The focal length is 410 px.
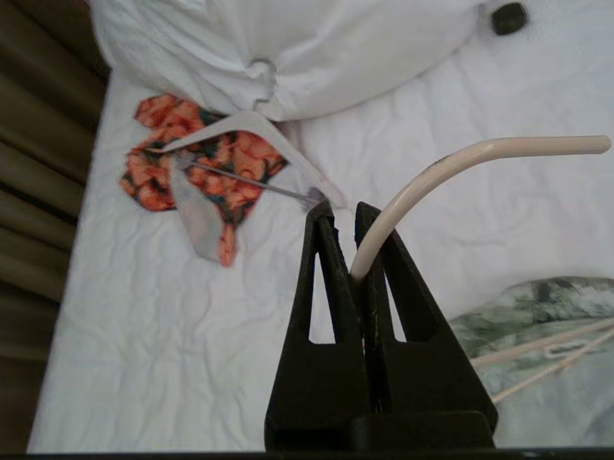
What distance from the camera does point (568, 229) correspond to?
549mm

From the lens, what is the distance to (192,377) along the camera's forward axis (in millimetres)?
704

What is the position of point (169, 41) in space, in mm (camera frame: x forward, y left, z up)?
(814, 269, 372)

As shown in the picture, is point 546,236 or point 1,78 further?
point 1,78

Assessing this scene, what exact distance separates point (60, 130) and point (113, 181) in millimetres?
844

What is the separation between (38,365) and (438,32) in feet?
5.78

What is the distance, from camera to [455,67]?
726mm

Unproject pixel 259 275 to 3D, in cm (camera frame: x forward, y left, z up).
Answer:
(72.9, 8.2, -8.1)

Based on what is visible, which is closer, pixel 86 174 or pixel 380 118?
pixel 380 118

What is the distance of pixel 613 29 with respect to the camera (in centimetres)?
64.6

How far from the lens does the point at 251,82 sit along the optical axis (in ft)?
2.50

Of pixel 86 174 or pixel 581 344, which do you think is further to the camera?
pixel 86 174

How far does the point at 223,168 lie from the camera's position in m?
0.82

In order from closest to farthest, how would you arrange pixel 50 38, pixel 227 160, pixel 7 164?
1. pixel 227 160
2. pixel 7 164
3. pixel 50 38

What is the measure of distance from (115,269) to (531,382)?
78.4 cm

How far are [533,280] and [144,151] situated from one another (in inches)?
30.59

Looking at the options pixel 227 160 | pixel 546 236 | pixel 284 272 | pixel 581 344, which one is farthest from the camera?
pixel 227 160

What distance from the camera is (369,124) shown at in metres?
0.76

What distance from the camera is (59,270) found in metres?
1.49

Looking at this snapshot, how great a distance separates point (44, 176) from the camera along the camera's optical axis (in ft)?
4.89

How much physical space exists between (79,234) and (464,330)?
87.2 cm

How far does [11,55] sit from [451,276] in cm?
170.8

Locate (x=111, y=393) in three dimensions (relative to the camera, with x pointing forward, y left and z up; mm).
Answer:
(767, 362, -304)
